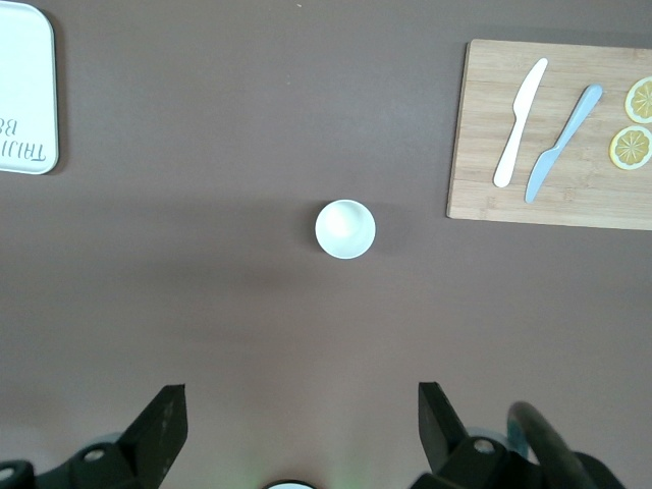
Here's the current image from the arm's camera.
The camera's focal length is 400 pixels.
Distance of the cream bear tray seen at (22,86) from camera < 100 centimetres? (yes/no) Answer: Yes
How far is the wooden cutting board seen at (555,133) from me, looking through this camera? Round it. Don't use digits. Answer: Fifty-four centimetres
how far is the cream bear tray seen at (22,86) from the wooden cutting board seen at (555,133) in real life
Round it. Don't use digits. Answer: Seventy-three centimetres
Distance of the spot at pixel (376,374) from the lens? Round it. Don't use digits. Answer: Sixty-three centimetres
